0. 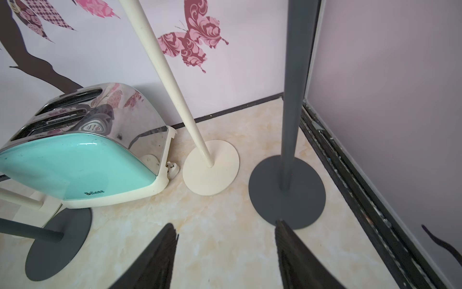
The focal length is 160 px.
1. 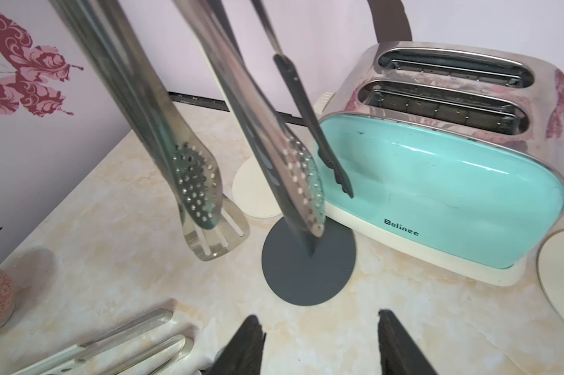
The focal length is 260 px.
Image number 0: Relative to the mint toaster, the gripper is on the right.
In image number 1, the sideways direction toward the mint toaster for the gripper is right.
